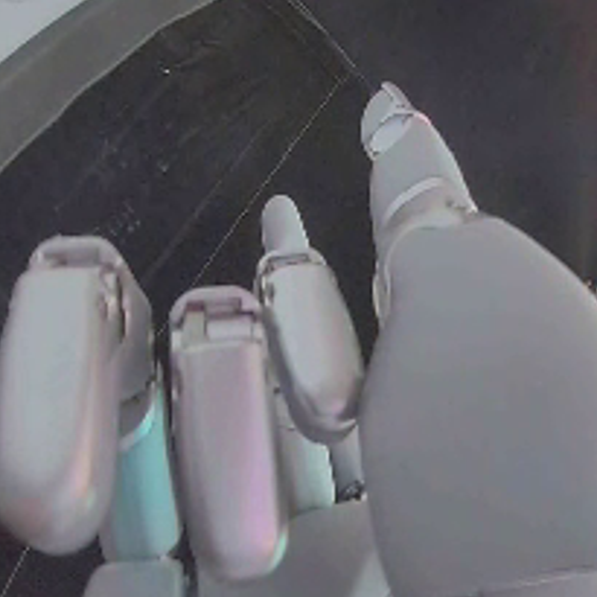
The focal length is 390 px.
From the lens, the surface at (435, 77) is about 95 centimeters away.
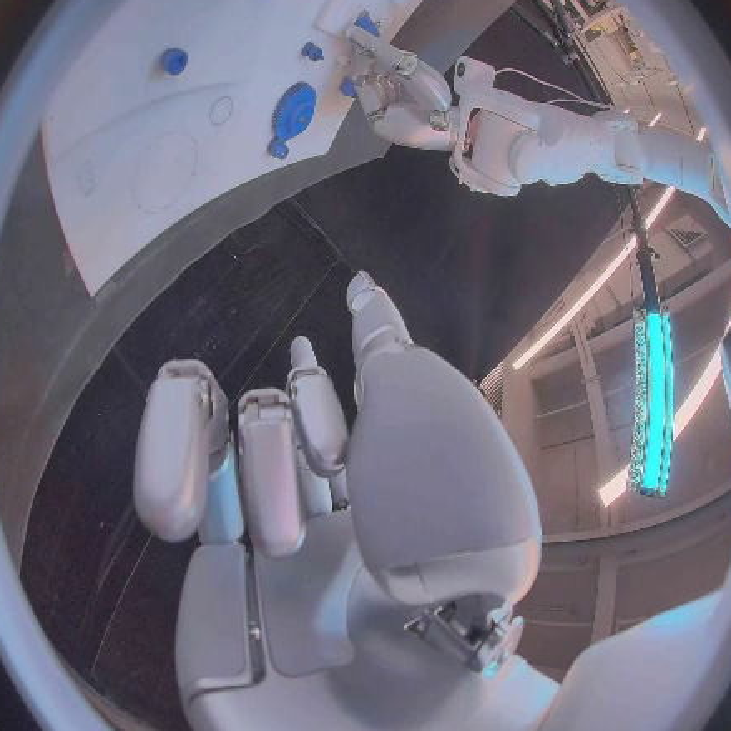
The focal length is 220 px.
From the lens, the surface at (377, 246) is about 101 centimeters away.
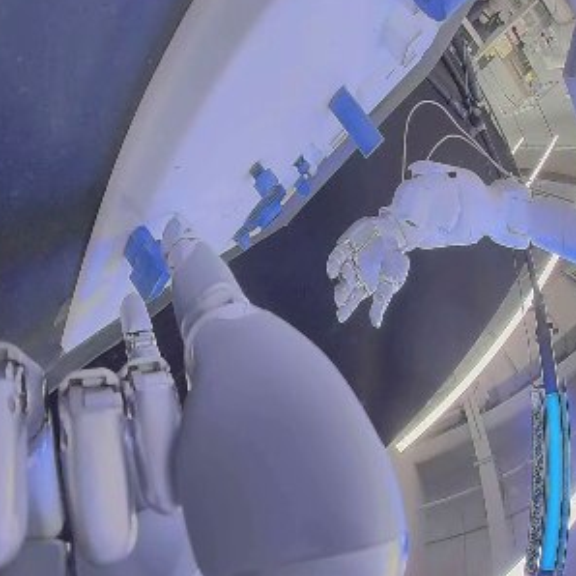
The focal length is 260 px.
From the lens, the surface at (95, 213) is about 9 centimeters away.
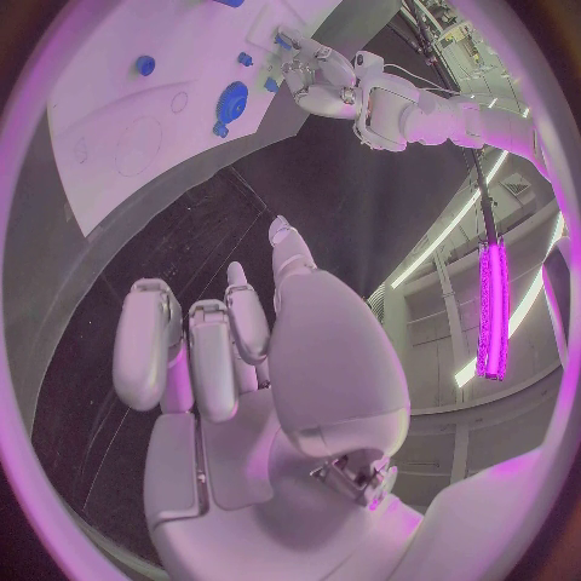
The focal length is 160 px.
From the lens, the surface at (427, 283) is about 213 centimeters away.
